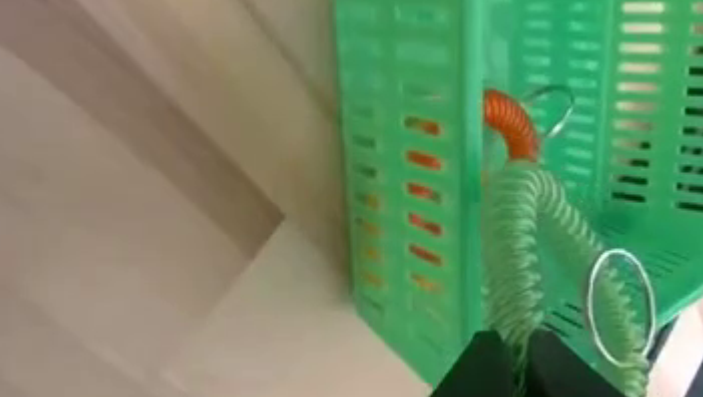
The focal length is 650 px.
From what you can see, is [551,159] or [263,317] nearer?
[263,317]

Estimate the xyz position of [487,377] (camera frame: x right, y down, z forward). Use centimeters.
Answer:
(1.8, 2.3, 8.2)

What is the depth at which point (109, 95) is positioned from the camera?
0.14 metres

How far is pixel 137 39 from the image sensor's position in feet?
0.45

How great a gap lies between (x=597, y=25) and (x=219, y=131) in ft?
0.47

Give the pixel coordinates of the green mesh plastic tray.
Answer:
[625,3]

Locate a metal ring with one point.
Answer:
[649,293]

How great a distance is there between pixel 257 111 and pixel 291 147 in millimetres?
13

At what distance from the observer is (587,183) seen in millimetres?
245

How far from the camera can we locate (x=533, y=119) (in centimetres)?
22.2

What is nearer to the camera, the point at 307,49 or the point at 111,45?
the point at 111,45

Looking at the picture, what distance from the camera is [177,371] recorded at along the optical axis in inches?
6.09

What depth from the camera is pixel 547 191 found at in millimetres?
125

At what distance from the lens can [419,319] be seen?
5.95 inches

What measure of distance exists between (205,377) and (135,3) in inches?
3.29

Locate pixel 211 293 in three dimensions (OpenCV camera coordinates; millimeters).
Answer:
(-32, 22, 157)

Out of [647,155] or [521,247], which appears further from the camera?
[647,155]

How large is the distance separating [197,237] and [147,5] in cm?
4.9

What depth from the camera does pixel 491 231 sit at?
0.12 m
